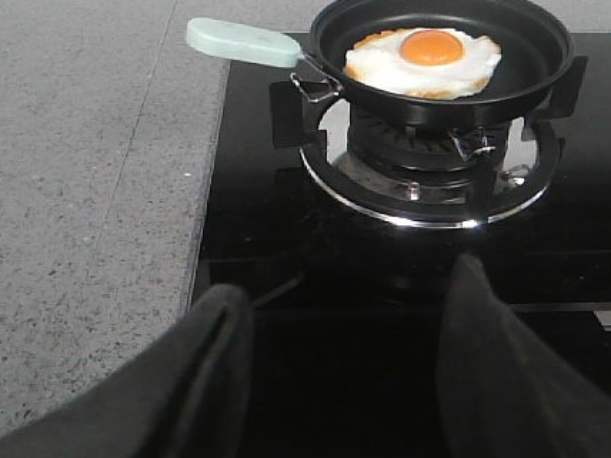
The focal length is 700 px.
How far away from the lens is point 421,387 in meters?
0.34

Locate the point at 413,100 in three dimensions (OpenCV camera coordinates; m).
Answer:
(0.058, -0.070, 0.373)

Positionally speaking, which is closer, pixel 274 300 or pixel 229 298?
pixel 229 298

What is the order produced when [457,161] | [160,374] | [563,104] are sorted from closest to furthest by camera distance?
[160,374] < [457,161] < [563,104]

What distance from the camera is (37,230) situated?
1.436 ft

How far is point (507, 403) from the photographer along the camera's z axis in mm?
95

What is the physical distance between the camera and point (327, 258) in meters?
0.41

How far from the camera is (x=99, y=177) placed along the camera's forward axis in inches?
18.66

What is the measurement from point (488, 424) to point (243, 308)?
0.135ft

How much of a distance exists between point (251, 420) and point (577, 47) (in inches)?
17.21

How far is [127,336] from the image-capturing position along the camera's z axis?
1.240 ft

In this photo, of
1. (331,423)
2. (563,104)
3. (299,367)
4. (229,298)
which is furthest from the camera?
(563,104)

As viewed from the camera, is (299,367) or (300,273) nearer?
(299,367)

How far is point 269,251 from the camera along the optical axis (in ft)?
1.36

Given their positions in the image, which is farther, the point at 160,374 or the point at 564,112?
the point at 564,112

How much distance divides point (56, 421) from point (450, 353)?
0.07 m

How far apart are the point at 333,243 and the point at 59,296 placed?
15.4 centimetres

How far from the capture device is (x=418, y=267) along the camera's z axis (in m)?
0.40

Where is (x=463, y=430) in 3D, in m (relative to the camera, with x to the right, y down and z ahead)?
(0.026, 0.032, 0.115)

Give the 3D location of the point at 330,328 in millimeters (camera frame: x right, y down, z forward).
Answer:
(13, 52, 372)

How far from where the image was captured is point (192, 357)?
3.72 inches

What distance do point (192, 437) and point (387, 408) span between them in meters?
0.26

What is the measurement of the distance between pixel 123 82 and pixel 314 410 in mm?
333
